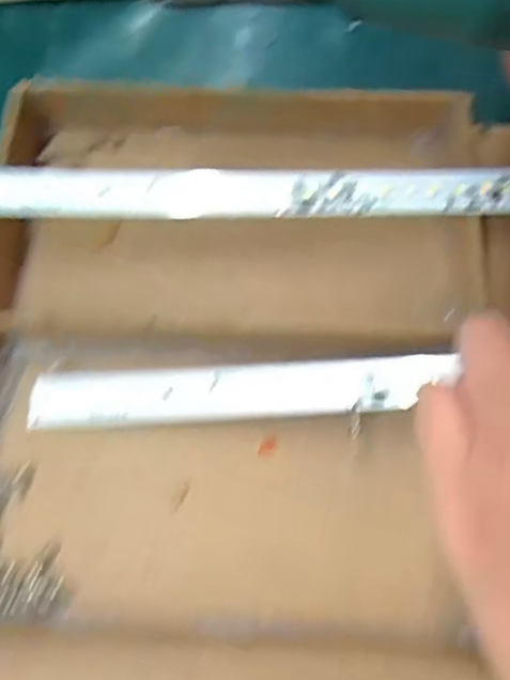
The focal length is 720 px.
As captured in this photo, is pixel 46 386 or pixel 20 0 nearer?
pixel 46 386

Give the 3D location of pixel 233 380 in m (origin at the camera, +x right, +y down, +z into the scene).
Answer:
(-0.008, 0.015, 0.289)

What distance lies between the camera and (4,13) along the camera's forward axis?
349 millimetres

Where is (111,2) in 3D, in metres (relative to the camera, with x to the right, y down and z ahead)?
(-0.073, -0.170, 0.343)

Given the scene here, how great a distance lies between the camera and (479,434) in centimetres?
20.3

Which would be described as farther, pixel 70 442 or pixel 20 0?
pixel 20 0

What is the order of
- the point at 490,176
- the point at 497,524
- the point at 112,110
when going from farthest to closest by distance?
the point at 112,110, the point at 490,176, the point at 497,524

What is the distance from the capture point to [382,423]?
27.4cm

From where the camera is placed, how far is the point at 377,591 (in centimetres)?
28.3

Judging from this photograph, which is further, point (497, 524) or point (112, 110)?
point (112, 110)

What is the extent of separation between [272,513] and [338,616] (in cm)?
4.3

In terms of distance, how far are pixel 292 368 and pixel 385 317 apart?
0.198 ft

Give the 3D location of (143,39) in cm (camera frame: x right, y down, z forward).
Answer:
(-5.6, -15.0, 34.2)

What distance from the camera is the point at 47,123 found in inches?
12.70

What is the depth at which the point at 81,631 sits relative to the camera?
11.19 inches

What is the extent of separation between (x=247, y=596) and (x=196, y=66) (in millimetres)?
242

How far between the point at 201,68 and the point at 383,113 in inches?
4.02

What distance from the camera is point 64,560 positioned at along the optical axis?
0.291 m

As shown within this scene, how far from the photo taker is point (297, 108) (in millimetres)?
307

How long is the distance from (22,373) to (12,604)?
0.086 metres

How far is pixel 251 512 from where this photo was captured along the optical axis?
295 mm

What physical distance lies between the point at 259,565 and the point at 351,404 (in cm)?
7.1

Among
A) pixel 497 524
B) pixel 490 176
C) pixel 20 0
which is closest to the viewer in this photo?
pixel 497 524
